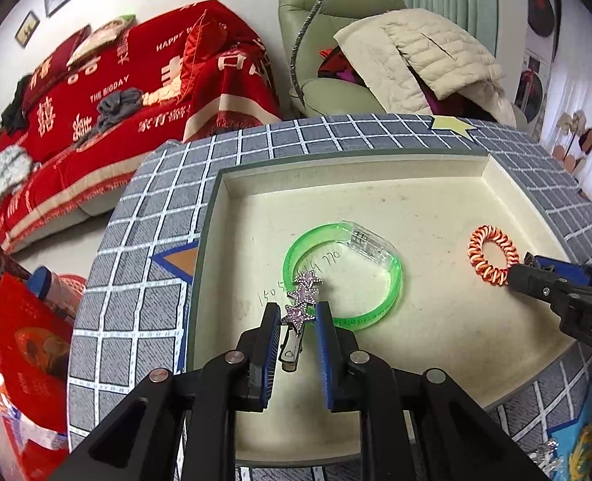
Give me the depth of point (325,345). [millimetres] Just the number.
84

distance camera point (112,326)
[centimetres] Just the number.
14.9

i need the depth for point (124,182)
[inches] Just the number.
32.3

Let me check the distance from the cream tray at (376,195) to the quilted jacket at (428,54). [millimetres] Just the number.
537

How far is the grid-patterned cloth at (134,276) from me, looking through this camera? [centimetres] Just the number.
17.9

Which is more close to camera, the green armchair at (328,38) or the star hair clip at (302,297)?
star hair clip

